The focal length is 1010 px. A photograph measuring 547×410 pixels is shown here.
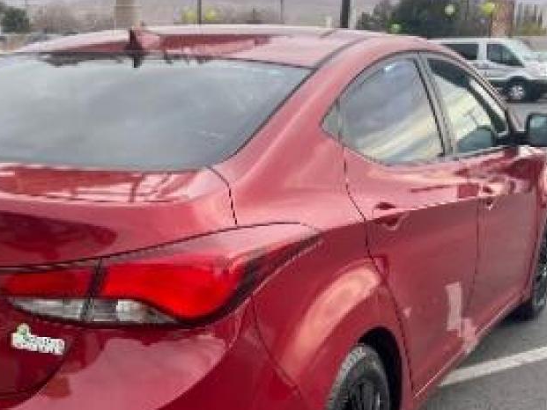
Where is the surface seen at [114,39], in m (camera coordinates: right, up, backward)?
(-0.58, 0.60, -3.72)

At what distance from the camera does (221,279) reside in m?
2.31

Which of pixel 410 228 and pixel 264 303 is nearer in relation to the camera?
pixel 264 303

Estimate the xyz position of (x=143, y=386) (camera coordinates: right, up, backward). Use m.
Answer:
(-0.29, -0.40, -2.20)

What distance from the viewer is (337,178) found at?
2.98 metres

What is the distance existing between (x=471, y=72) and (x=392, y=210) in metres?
1.61

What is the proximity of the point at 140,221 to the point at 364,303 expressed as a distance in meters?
0.87

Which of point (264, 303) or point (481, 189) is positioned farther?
point (481, 189)

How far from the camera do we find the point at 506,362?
5013 millimetres

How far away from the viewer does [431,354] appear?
3588mm

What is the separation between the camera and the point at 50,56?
3589 mm

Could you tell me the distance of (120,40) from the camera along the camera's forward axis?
3672 mm

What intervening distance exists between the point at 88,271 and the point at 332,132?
1112mm

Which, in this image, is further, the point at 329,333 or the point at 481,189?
the point at 481,189

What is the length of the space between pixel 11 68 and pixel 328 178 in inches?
50.8

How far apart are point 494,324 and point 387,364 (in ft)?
4.87

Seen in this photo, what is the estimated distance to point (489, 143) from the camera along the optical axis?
4449 mm

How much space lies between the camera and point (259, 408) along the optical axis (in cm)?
239

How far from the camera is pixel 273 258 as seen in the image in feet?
8.15

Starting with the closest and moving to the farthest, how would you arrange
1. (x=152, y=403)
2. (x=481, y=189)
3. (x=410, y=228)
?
(x=152, y=403) < (x=410, y=228) < (x=481, y=189)

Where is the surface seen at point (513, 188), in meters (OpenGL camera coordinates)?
(1.03, 0.06, -4.55)

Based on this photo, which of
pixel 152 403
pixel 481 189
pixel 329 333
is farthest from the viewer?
pixel 481 189

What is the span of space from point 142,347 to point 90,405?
0.17 metres
